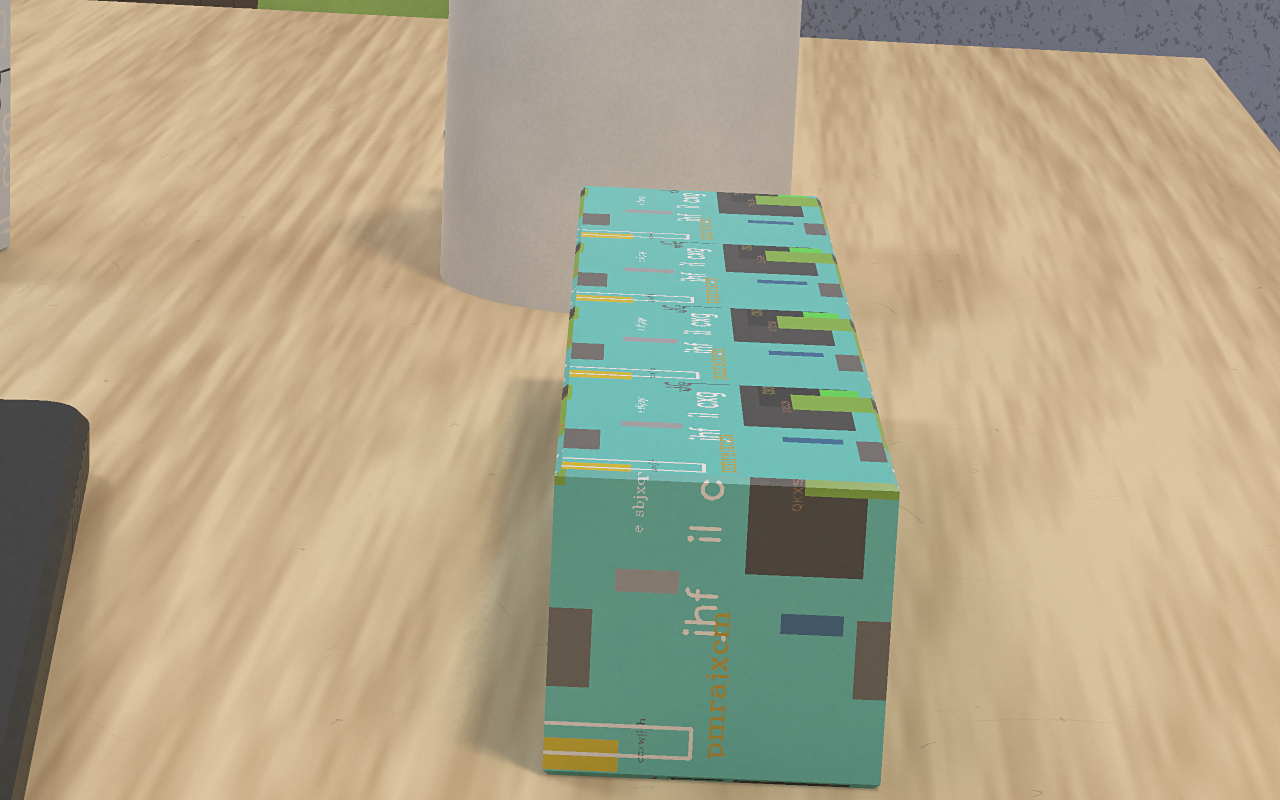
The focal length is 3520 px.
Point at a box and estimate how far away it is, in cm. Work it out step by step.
Position in the image: (717, 502)
Edges: (555, 479), (899, 494)
Size in the image = √((899 - 555)² + (494 - 479)²) = 344 px
Real size ≈ 4.4 cm
Distance = focal length · real size / size in the image = 3520 · 4.4 / 344 = 45.0 cm
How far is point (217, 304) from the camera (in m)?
0.719
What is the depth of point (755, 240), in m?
0.598
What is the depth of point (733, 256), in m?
0.583
